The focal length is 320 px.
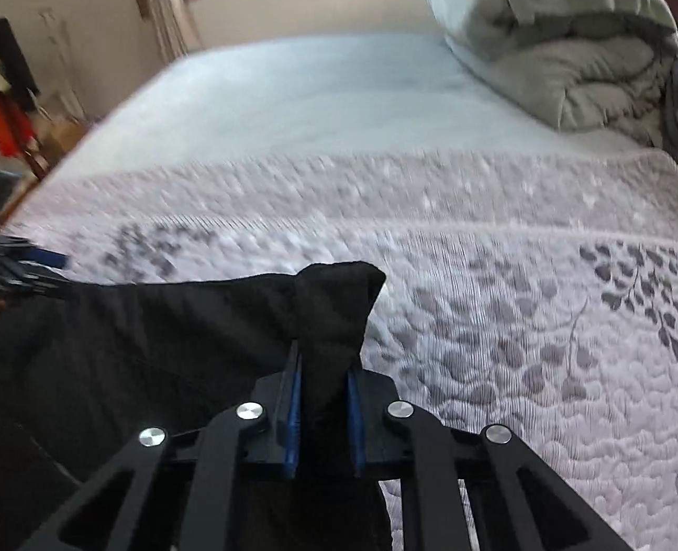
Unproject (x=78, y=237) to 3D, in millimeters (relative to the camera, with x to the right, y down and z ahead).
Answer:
(-406, -58, 387)

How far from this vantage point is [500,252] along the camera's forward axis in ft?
0.881

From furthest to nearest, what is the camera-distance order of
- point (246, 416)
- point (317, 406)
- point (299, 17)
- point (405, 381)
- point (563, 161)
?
point (299, 17) → point (563, 161) → point (405, 381) → point (317, 406) → point (246, 416)

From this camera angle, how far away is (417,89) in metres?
0.564

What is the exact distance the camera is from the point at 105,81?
5.669ft

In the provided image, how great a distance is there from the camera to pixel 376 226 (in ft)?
1.058

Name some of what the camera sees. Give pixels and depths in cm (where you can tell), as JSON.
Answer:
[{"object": "black pants", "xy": [157, 344]}, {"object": "quilted bed", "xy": [508, 286], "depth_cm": 24.1}]

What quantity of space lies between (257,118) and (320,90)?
16.1 cm

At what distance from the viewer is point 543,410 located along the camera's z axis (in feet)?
0.552

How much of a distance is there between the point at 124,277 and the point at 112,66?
251.4 cm

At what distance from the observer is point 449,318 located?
0.230 meters

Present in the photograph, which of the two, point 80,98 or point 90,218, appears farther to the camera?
point 80,98

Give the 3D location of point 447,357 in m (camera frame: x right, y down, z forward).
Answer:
(0.074, 0.056, 0.208)

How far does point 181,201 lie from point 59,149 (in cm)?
225.7

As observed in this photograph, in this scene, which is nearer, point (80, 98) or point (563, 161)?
point (563, 161)

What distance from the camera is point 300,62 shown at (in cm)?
79.0

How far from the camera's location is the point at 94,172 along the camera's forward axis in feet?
1.733

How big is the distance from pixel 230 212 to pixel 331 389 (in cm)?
31.8
